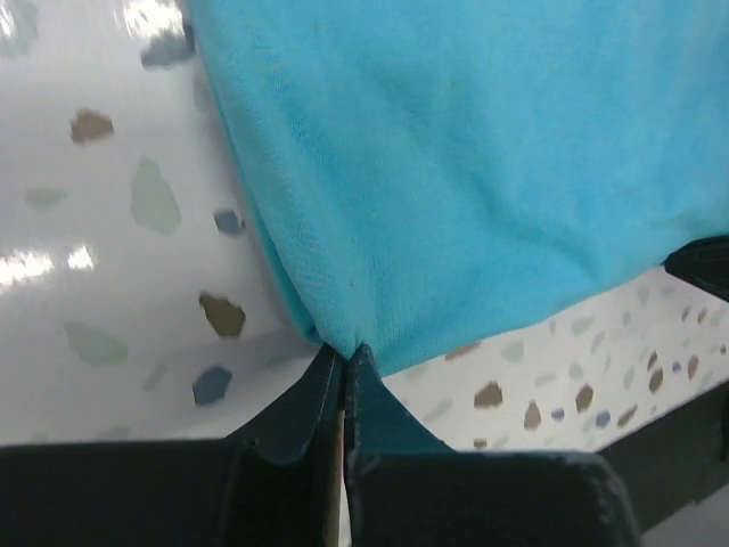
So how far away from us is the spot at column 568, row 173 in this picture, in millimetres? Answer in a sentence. The z-distance from the camera to the spot at column 568, row 173 is 175 mm.
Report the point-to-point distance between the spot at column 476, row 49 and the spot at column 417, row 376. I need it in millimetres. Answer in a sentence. The segment joining the spot at column 476, row 49 and the spot at column 417, row 376 has a length of 127 mm.
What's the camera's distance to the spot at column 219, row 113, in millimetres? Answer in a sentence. The range from the camera to the spot at column 219, row 113 is 124 mm.
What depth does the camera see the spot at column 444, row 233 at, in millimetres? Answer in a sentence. The distance from the camera to the spot at column 444, row 233 is 161 mm.
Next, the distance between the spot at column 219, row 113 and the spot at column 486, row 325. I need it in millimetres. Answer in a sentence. The 3D distance between the spot at column 219, row 113 and the spot at column 486, row 325 comes to 119 mm.
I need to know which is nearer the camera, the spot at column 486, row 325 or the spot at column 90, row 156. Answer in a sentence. Comparing the spot at column 486, row 325 and the spot at column 90, row 156, the smaller distance from the camera belongs to the spot at column 90, row 156.
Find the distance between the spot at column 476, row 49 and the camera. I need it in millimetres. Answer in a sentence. Looking through the camera, the spot at column 476, row 49 is about 143 mm away.
